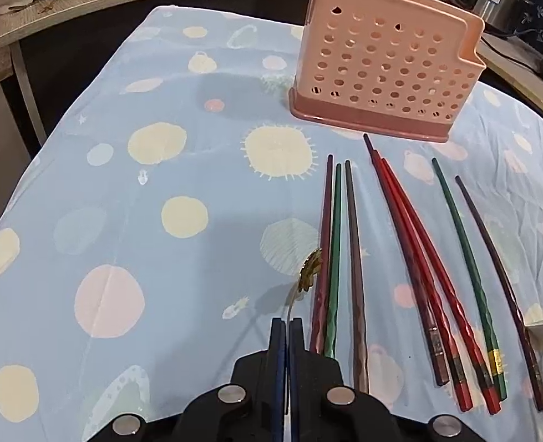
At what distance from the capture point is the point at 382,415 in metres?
0.07

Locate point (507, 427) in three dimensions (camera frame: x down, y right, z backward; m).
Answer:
(0.145, 0.167, -0.166)

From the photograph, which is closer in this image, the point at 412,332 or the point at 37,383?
the point at 37,383

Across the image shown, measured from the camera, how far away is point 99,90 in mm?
319

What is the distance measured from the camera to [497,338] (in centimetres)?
21.1

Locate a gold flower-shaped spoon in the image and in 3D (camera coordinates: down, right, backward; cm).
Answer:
(308, 275), at (3.4, 2.3, -21.2)

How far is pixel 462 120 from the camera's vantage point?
1.259ft

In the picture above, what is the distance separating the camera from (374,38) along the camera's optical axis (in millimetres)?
262

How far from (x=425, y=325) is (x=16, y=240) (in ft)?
0.99

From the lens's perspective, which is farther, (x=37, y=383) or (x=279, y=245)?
(x=279, y=245)

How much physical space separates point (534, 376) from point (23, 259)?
39.6 centimetres

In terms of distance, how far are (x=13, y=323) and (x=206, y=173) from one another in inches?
7.22

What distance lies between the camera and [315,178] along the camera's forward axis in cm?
28.4

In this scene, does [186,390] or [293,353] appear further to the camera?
[186,390]

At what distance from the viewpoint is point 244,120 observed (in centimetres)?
31.6

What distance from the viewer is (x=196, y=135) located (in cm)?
29.4

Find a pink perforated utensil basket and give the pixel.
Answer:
[384,67]

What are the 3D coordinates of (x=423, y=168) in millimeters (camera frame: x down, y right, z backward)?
(-54, 150, -314)

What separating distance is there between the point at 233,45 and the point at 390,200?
0.29 m
